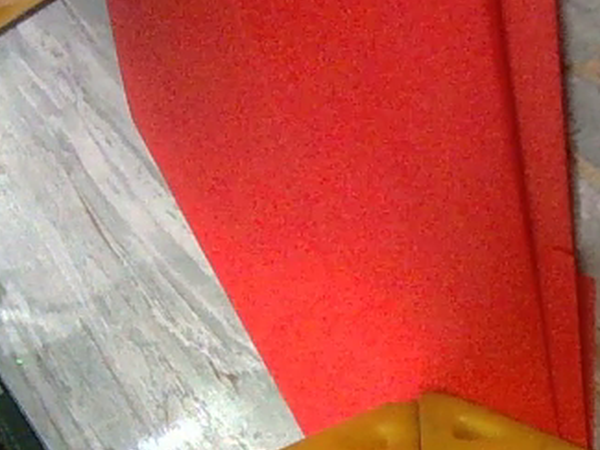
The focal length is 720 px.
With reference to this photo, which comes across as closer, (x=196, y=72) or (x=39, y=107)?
(x=196, y=72)

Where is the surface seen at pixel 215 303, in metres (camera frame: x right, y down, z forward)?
(-0.016, 0.015, 0.145)

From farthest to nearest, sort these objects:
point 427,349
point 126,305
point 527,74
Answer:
point 126,305, point 427,349, point 527,74

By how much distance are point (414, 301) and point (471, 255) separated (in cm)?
1.4

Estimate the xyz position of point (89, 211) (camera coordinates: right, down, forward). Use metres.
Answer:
(-0.052, -0.004, 0.192)

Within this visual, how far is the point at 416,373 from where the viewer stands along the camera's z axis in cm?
9.4

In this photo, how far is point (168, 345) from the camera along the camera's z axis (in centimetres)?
17.7

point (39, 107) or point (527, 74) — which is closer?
point (527, 74)

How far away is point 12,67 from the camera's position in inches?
8.16

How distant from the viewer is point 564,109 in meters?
0.06

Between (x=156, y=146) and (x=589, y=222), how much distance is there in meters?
0.09

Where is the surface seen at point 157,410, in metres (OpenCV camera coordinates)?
(-0.036, 0.048, 0.203)

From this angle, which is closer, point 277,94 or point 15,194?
point 277,94

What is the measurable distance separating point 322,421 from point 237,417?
3.9cm

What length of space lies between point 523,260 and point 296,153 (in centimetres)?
3.8

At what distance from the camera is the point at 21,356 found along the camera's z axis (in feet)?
1.18

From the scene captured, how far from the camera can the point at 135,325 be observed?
0.632 feet

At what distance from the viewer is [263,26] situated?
3.69 inches

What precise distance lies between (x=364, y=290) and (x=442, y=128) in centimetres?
3.1

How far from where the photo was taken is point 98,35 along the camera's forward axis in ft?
0.48

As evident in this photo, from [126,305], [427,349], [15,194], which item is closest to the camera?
[427,349]

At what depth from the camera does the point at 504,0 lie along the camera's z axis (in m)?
0.06
